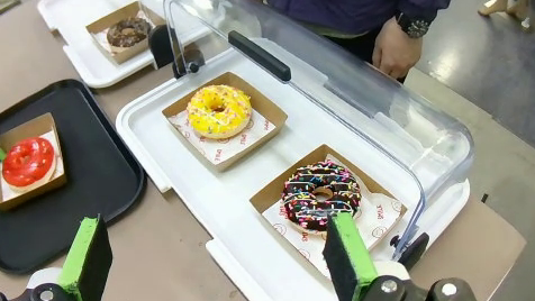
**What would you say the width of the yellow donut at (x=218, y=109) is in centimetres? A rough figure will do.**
Maybe 9cm.

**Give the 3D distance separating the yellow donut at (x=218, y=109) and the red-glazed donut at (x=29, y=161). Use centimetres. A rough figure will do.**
Roughly 31cm in a straight line.

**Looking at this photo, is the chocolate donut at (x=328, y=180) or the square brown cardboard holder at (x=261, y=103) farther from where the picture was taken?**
My answer is the square brown cardboard holder.

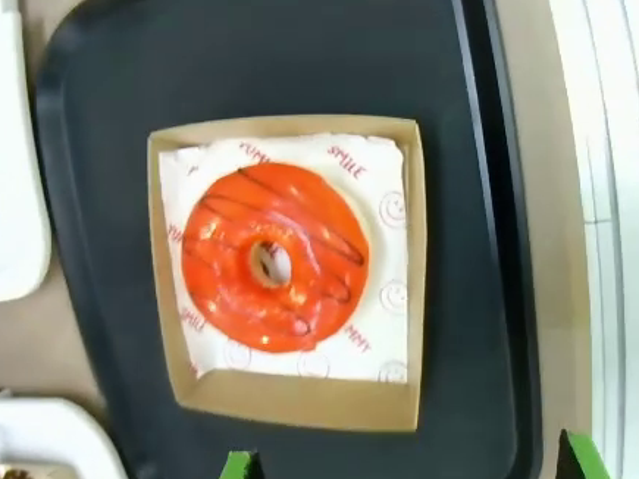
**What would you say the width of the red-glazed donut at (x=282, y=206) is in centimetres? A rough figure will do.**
Maybe 9cm.

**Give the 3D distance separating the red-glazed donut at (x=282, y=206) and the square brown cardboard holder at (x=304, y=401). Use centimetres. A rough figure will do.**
Roughly 10cm in a straight line.

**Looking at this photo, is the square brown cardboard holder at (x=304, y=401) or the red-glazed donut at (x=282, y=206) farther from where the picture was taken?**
My answer is the square brown cardboard holder.

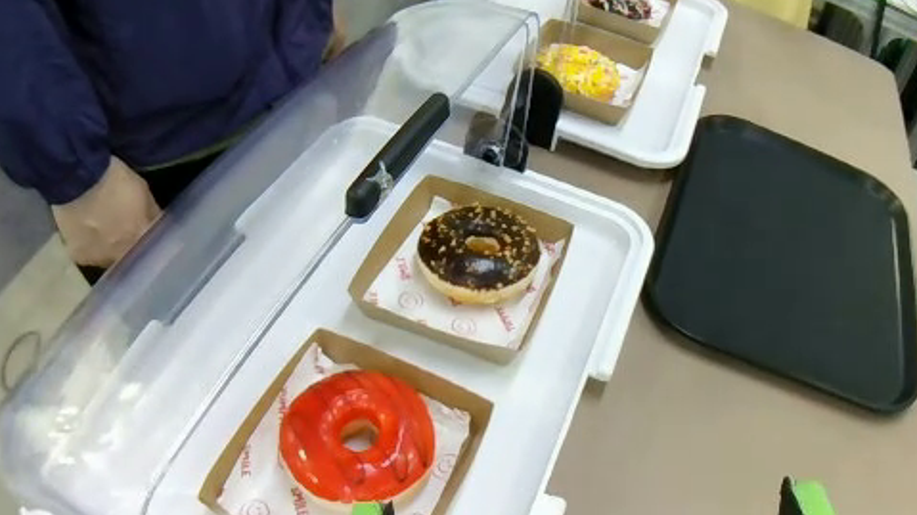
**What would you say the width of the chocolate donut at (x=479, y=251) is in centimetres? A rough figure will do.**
Maybe 9cm.

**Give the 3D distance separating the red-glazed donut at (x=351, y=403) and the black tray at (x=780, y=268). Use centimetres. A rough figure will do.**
Roughly 41cm in a straight line.

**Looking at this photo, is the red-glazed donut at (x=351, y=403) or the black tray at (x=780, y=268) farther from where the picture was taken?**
My answer is the black tray.

